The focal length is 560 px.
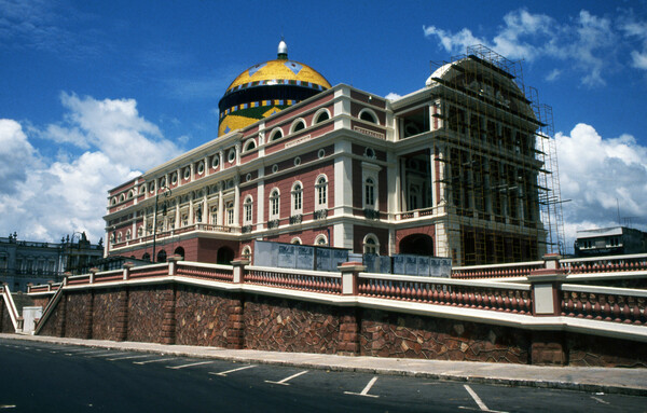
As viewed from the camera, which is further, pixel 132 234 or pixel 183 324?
pixel 132 234

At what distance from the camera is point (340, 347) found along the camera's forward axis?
16500 mm

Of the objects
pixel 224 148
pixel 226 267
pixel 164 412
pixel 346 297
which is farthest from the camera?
pixel 224 148

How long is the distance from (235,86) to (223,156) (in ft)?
33.8

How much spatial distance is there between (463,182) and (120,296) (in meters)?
21.3

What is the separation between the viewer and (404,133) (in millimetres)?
37625

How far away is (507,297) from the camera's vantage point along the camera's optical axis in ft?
44.7

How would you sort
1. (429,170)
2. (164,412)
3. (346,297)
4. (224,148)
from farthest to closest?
1. (224,148)
2. (429,170)
3. (346,297)
4. (164,412)

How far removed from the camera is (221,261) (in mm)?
43188

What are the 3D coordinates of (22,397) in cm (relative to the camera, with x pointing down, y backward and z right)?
(349, -1017, -551)

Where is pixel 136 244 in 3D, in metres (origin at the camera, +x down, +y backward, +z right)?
(3.57, -52.53, -17.68)

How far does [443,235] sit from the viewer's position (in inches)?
1281

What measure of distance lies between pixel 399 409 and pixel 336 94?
2837cm

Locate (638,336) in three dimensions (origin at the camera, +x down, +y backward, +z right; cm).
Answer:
(267, -1137, 645)

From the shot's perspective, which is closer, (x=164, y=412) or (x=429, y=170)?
(x=164, y=412)

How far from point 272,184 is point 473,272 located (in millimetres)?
17103

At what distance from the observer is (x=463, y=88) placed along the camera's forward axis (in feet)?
116

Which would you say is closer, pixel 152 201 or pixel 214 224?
pixel 214 224

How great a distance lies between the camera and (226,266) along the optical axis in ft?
72.0

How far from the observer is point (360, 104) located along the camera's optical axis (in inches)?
1393

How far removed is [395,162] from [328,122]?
5.32m

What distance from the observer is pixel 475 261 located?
34.5 m

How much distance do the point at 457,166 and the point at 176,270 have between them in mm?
18947
